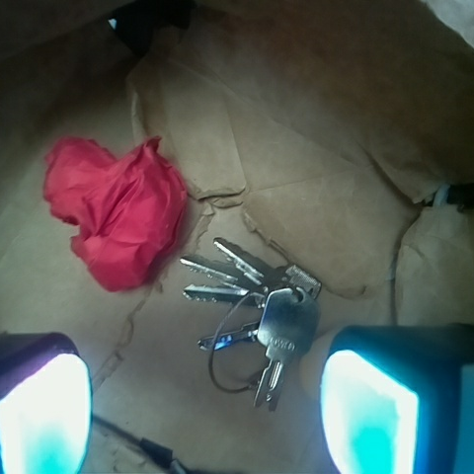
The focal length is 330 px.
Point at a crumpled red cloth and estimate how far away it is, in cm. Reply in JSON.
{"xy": [118, 212], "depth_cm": 10.3}
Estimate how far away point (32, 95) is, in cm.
13.6
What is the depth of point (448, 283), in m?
0.125
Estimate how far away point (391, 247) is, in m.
0.149
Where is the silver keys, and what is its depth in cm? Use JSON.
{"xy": [287, 321], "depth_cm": 13.6}
